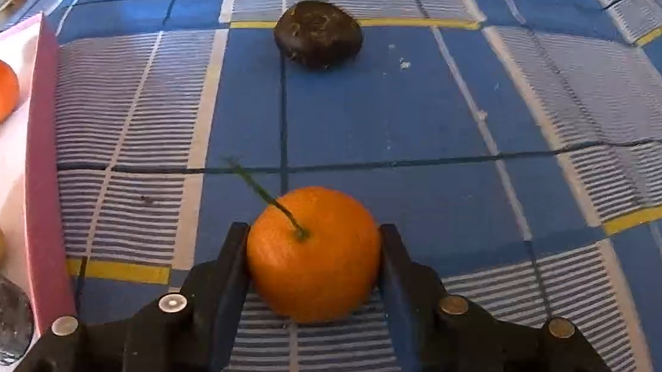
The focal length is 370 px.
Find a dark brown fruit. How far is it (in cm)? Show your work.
Location: (315, 33)
Edges: (281, 17), (356, 54)
Apparent size = sqrt((356 - 281)^2 + (54 - 17)^2) = 84 px
Physical size: about 4.4 cm
Distance from the camera = focal length * physical size / apparent size = 370 * 4.4 / 84 = 19.4 cm
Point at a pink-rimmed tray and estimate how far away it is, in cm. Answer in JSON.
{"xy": [2, 169], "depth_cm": 13.8}
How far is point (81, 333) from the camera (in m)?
0.060
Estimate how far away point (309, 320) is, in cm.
9.7
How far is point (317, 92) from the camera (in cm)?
18.0
